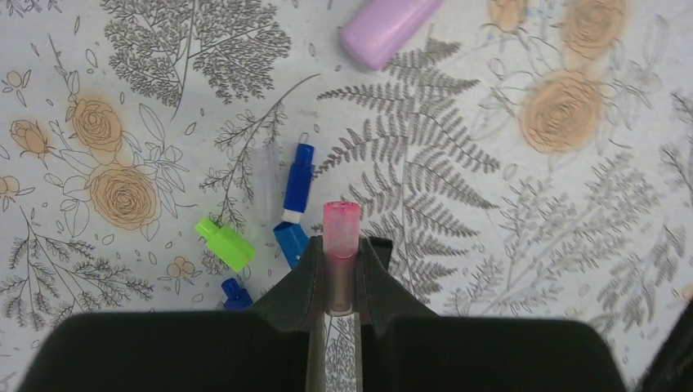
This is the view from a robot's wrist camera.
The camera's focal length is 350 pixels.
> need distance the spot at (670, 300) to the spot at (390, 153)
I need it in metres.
Roughly 0.189 metres.
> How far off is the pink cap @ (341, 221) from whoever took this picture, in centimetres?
About 11.4 centimetres.
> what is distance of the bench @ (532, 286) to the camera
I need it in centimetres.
Estimated at 20.6 centimetres.
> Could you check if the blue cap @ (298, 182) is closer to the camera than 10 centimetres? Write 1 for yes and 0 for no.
0
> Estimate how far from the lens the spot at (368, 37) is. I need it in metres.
I'd estimate 0.147 metres.
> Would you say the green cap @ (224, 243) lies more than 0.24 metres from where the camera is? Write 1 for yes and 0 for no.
0
